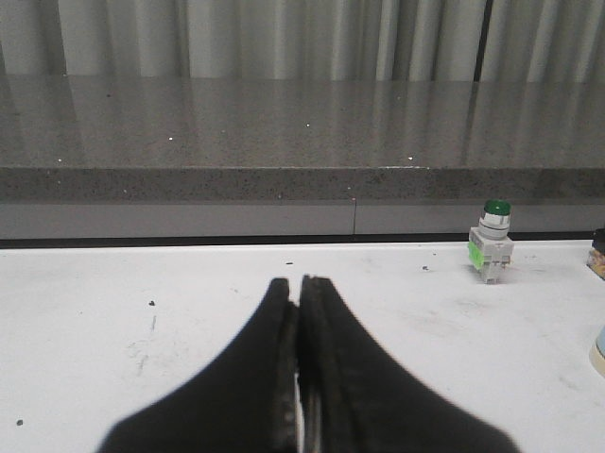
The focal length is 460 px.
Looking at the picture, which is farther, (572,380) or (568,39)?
(568,39)

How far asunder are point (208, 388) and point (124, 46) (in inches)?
44.92

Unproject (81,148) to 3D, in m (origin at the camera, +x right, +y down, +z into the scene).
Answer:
(-0.259, -0.067, 0.547)

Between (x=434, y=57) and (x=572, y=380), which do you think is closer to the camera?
(x=572, y=380)

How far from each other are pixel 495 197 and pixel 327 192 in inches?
7.58

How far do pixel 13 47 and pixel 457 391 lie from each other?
3.697ft

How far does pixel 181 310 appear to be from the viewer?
16.57 inches

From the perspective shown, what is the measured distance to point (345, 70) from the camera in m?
1.10

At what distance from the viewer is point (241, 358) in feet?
0.26

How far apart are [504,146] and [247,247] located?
349 millimetres

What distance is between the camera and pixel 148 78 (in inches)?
40.94

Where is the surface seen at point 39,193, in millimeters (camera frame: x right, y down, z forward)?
(-280, -12, 496)

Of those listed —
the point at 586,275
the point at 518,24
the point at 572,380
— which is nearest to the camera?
the point at 572,380

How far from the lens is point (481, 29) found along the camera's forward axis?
108.3 cm

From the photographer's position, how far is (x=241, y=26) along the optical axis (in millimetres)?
1093

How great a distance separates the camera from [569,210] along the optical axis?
553 millimetres

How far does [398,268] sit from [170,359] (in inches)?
9.86

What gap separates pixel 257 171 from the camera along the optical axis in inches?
19.73

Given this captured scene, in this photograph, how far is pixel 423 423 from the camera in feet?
0.20

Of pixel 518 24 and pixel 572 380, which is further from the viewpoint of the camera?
pixel 518 24

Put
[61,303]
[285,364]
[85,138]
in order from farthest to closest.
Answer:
[85,138], [61,303], [285,364]

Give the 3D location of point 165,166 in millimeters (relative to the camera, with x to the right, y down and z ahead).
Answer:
(-147, -42, 497)
